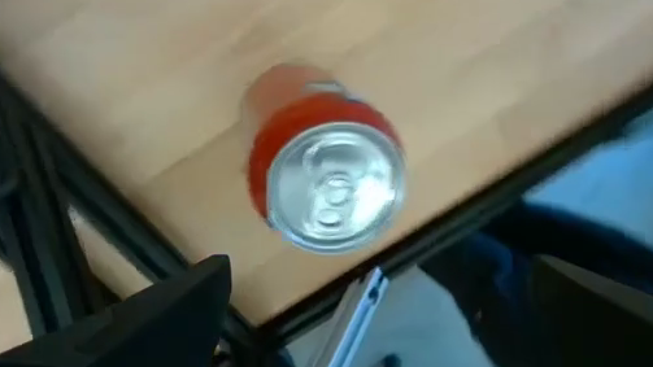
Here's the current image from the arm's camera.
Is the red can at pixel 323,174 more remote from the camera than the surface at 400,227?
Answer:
No
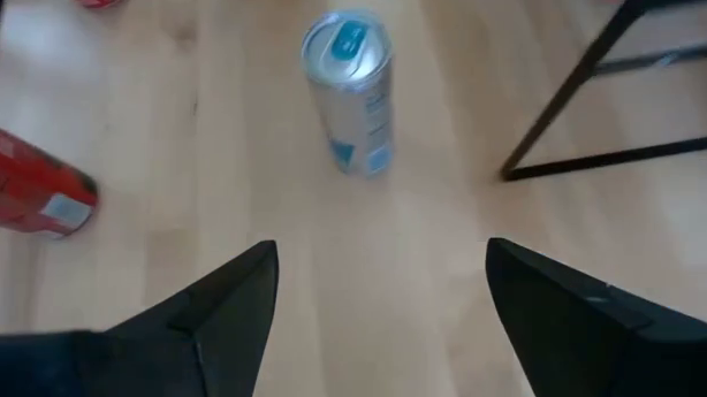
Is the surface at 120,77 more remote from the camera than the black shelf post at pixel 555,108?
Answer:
Yes
